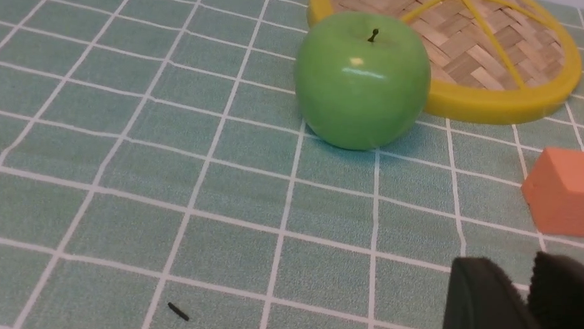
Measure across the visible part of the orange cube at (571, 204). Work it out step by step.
Actual size ≈ 4.9 cm
Opposite edges: (568, 235), (578, 150)
Apparent size = √((578 − 568)² + (235 − 150)²) = 86 px
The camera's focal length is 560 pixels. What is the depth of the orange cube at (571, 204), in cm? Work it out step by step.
Distance from the camera = focal length × actual size ÷ apparent size = 560 × 4.9 ÷ 86 = 31.9 cm
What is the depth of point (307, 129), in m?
0.343
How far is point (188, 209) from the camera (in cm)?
28.1
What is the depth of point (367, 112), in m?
0.301
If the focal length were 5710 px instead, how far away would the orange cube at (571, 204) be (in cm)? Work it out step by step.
Distance from the camera = focal length × actual size ÷ apparent size = 5710 × 4.9 ÷ 86 = 325.3 cm
